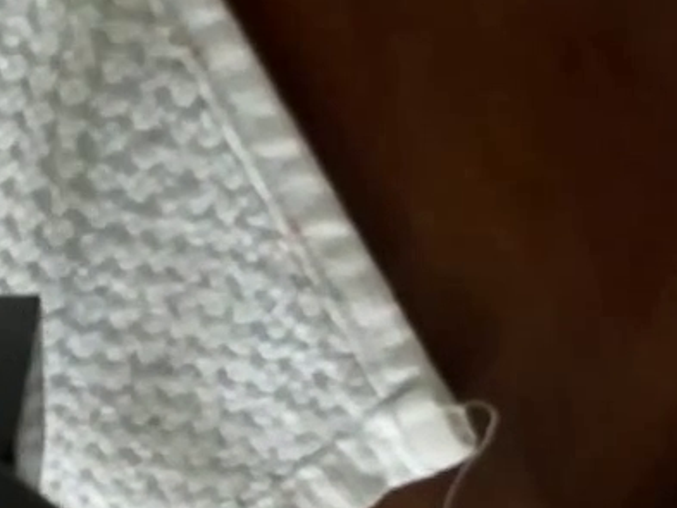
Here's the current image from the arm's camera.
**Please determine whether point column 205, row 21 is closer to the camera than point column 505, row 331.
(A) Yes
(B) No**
(A) Yes

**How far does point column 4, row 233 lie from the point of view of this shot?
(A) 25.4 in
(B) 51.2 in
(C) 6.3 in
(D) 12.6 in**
(C) 6.3 in

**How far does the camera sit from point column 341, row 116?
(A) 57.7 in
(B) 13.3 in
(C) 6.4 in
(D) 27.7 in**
(C) 6.4 in

